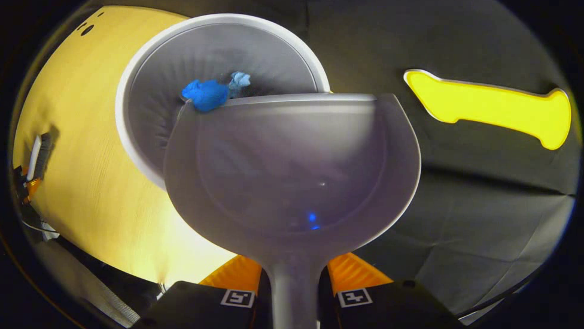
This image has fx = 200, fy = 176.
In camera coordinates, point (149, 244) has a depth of 0.33 metres.
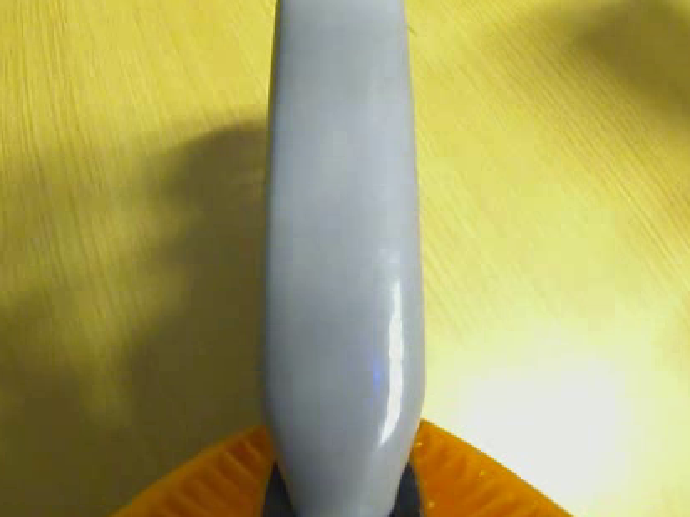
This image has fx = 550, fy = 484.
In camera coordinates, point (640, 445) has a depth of 0.17 metres.
